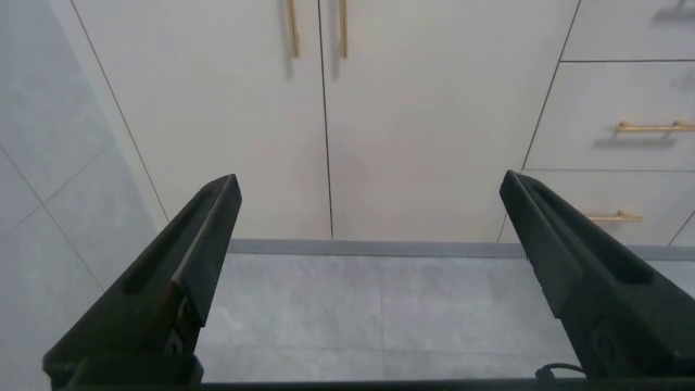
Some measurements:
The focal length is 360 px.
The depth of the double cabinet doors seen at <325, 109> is 68 centimetres.
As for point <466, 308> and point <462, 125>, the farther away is point <466, 308>.
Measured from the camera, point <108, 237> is 72 centimetres away.
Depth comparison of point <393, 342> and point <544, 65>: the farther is point <393, 342>.
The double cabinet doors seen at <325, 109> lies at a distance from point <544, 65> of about 39 centimetres.
